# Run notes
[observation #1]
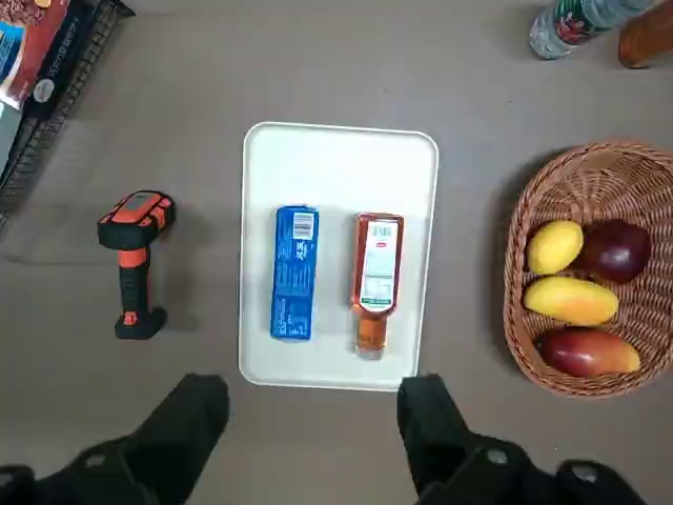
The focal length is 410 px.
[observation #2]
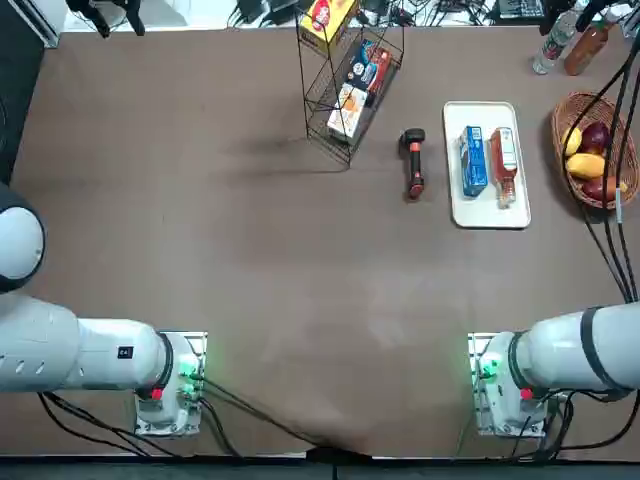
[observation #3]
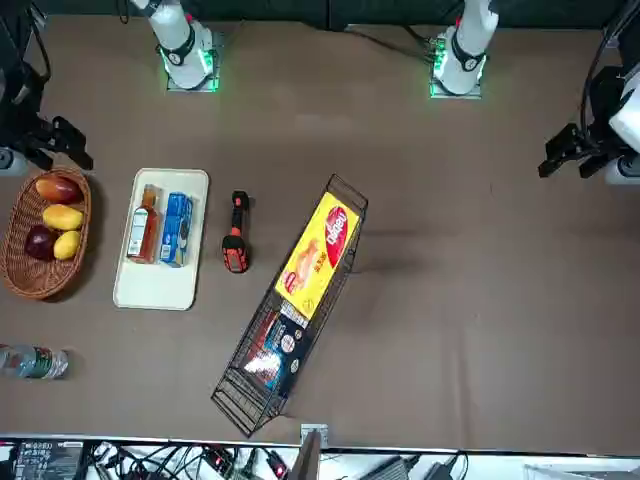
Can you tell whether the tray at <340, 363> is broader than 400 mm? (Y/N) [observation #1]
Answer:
N.
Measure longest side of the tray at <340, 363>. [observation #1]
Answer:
A ruler laid along the tray at <340, 363> would read about 382 mm.
